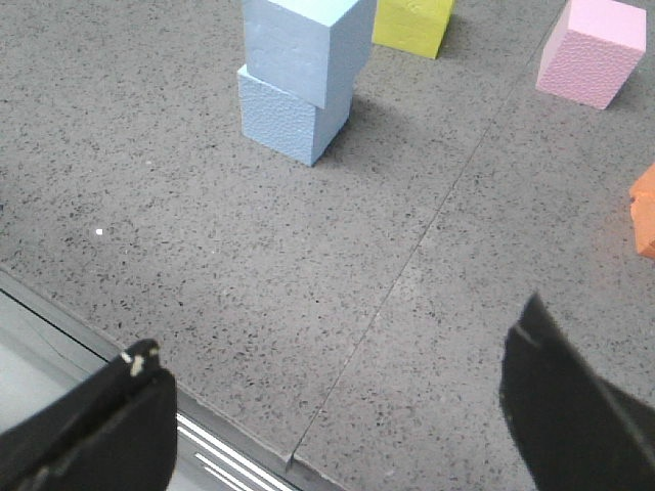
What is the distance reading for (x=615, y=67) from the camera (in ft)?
1.30

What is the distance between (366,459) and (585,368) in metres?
0.19

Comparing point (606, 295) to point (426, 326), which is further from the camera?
point (606, 295)

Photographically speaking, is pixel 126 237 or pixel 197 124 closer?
pixel 126 237

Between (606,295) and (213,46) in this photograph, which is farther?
(213,46)

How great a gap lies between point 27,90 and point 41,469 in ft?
1.30

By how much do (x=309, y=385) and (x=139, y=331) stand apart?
0.10 m

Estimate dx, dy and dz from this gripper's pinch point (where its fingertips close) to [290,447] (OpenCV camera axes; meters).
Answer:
(-0.021, 0.078, 0.144)

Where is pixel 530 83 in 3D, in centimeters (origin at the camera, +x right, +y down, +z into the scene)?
(17.9, -13.1, 44.1)

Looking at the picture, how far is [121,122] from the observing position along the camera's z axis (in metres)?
0.38

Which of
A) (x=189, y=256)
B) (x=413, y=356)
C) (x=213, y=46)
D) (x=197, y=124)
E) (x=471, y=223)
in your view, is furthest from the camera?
(x=213, y=46)

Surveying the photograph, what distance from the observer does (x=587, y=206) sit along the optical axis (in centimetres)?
36.8

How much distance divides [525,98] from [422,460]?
0.31m

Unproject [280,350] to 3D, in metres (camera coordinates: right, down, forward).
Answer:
(-0.025, 0.067, 0.289)

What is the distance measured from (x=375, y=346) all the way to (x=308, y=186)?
4.90 inches

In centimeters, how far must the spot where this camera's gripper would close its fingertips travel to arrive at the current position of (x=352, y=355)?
17.9

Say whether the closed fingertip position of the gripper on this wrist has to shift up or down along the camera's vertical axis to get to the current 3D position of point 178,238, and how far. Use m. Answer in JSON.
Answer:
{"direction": "up", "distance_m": 0.029}

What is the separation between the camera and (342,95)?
357mm

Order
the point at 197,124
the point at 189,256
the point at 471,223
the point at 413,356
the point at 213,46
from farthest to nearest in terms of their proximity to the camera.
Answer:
the point at 213,46 → the point at 197,124 → the point at 471,223 → the point at 189,256 → the point at 413,356

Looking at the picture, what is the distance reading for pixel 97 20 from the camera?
0.44 meters

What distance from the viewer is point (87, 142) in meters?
0.36

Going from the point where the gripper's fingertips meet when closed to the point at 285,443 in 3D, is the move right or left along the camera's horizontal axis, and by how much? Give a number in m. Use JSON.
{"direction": "left", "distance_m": 0.023}

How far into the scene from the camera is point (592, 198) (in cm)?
37.2

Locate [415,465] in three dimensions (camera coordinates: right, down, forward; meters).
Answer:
(0.046, 0.119, 0.260)

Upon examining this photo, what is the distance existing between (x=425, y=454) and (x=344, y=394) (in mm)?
51

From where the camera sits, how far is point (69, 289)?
11.77 inches

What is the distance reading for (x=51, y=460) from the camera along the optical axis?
71 millimetres
